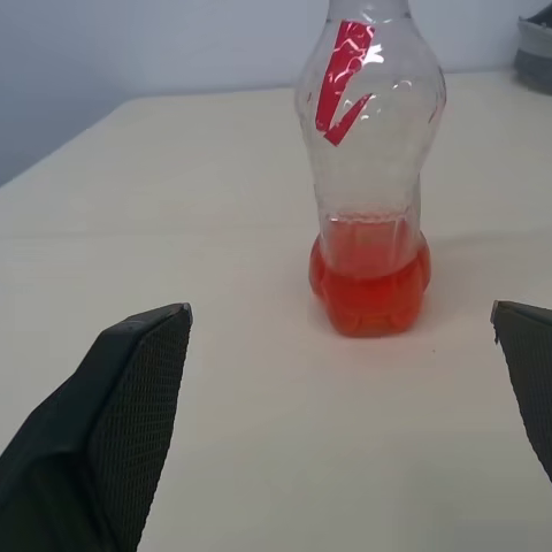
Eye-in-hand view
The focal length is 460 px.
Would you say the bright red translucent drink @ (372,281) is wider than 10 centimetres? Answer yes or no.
no
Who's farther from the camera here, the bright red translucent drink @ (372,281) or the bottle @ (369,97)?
the bright red translucent drink
